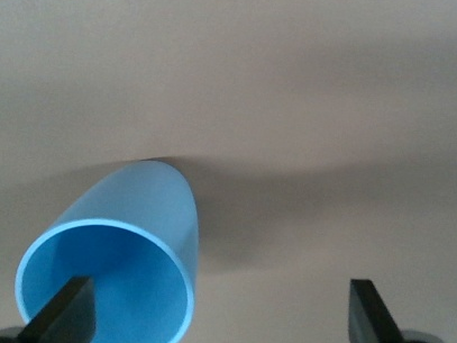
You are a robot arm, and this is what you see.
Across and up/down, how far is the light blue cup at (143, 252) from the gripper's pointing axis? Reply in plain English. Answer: To line the gripper up with the light blue cup at (143, 252) in its own frame, it should move 5.8 cm left and 2.9 cm down.
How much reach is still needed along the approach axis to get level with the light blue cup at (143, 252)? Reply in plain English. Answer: The forward distance from the fingertips along the tool axis to the light blue cup at (143, 252) is 10.8 cm.
